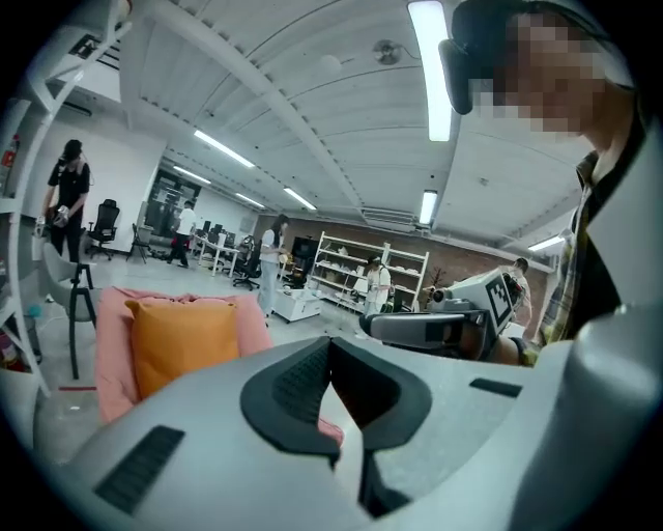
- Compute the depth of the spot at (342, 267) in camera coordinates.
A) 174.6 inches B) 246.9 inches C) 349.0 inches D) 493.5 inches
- A)
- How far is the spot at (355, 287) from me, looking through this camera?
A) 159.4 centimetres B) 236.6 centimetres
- B)
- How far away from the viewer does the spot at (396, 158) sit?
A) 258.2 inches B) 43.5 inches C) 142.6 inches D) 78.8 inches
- D)
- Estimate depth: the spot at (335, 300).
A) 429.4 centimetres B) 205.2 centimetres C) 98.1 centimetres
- A)
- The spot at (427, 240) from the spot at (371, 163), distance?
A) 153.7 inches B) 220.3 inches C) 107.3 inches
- C)
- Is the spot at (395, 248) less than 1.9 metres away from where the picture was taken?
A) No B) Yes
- A)
